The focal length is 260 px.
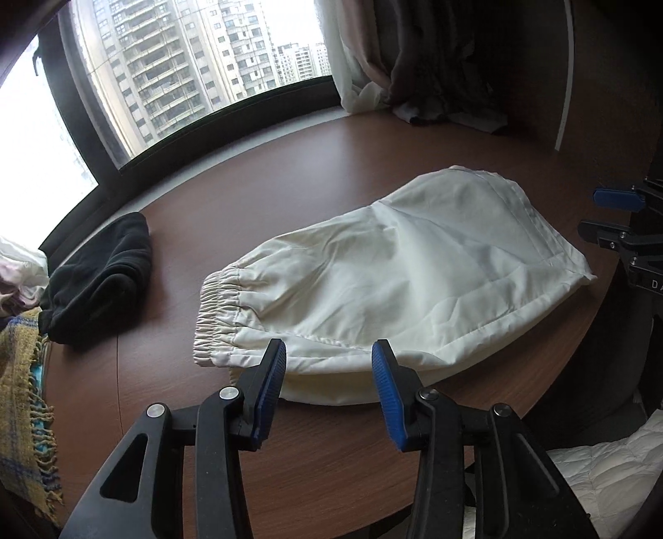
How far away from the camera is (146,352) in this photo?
0.238 meters

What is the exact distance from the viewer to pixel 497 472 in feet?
0.141

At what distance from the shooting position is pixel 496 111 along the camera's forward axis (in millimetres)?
441

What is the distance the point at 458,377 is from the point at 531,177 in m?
0.385

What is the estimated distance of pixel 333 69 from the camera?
0.477m

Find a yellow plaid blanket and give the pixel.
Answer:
(21, 394)

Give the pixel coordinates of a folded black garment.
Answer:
(104, 274)

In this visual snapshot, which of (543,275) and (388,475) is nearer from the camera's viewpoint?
(388,475)

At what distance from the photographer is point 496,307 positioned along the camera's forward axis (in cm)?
18.0

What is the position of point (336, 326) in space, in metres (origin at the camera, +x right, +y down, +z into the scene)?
(0.005, 0.034, 0.196)

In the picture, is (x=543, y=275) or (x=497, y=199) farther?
(x=497, y=199)

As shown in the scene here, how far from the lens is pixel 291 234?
247 millimetres

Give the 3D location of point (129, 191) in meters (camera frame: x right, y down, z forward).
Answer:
(-0.564, -0.256, 0.526)

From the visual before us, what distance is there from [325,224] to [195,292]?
175 mm

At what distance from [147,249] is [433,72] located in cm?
69.2

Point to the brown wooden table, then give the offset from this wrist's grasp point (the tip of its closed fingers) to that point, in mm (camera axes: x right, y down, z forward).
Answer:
(290, 174), offset (-65, -216, 273)

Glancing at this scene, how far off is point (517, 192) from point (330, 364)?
31.5 centimetres

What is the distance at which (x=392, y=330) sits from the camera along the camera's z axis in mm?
194

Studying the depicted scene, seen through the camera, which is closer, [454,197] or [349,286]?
[349,286]

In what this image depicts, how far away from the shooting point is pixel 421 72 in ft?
1.378
